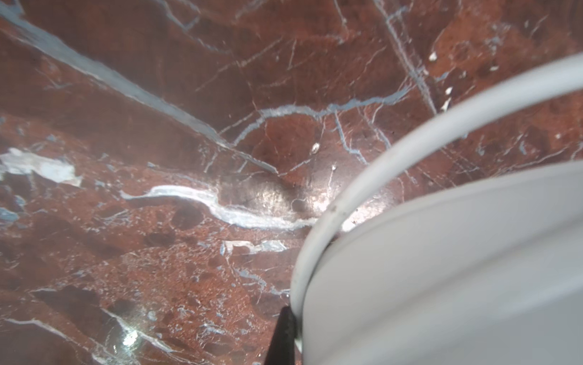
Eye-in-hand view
Query: For the spot at pixel (262,351) and the spot at pixel (448,44), how much farther from the camera is the first?
Options: 15cm | 26cm | 46cm | 9cm
Result: 9cm
Query: I want to know how far the spot at pixel (487,4) is from the camera.
Options: 9cm | 16cm
Result: 9cm
Query: Depth estimate for the spot at pixel (261,272), please.
Options: 14cm | 28cm
Result: 14cm
Query: From where this photo was taken, how far away is the spot at pixel (190,160)?
Options: 7cm | 11cm
Result: 11cm
Query: How far off is the spot at pixel (214,116) from whoever took this picture?
Options: 6cm | 11cm | 38cm | 20cm
Result: 11cm
Query: Estimate the distance between the camera and the spot at pixel (302,196).
Options: 18cm | 12cm
Result: 12cm
